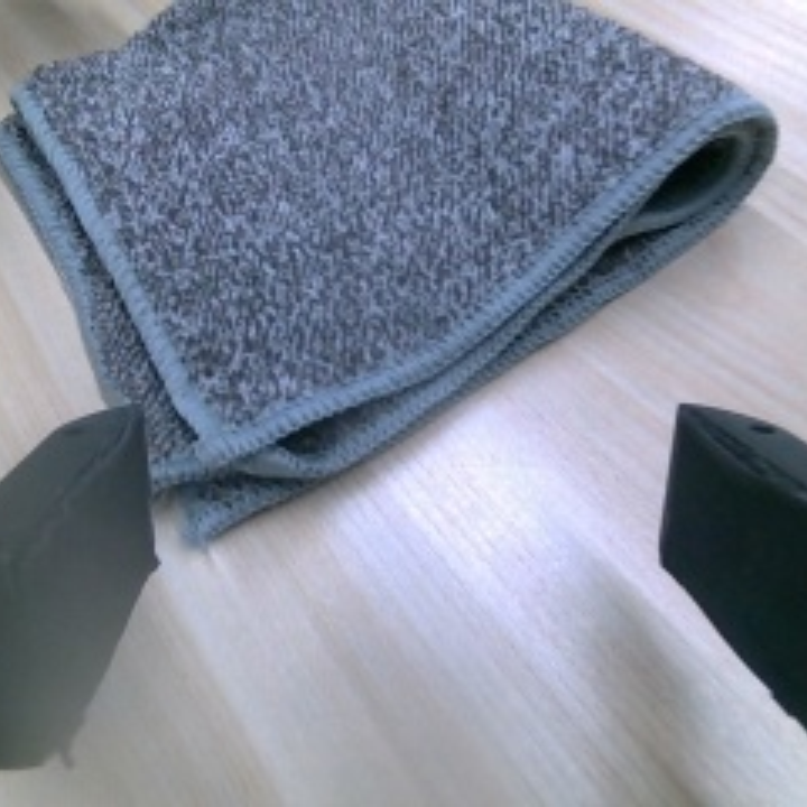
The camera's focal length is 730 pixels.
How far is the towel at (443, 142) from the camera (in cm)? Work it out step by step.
True span ≈ 14.2 cm
Endpoints: (81, 324), (647, 41)
Apparent span = sqrt((647 - 81)^2 + (324 - 41)^2) = 633 px
Distance from the camera = focal length * true span / apparent span = 730 * 14.2 / 633 = 16.4 cm
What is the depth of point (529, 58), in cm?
16.7
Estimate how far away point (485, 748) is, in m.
0.115
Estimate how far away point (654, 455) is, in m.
0.137
